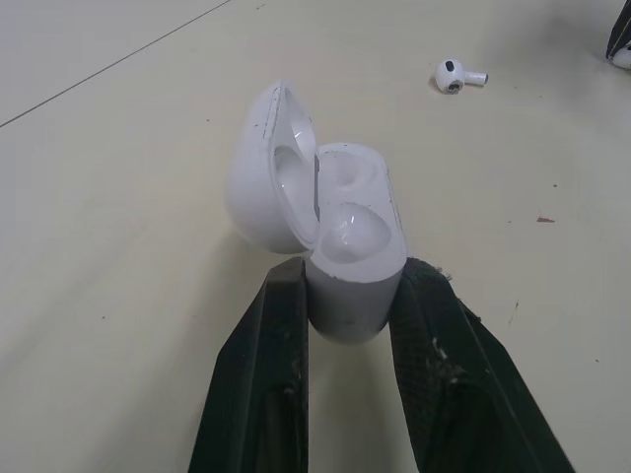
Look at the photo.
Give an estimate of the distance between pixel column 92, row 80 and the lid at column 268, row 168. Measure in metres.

0.196 metres

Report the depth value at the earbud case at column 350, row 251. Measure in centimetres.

7.9 centimetres

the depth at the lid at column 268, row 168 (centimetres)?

7.0 centimetres

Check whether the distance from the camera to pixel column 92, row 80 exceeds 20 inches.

No

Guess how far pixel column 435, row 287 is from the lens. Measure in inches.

3.0 inches

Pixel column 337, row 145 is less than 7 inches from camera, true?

Yes

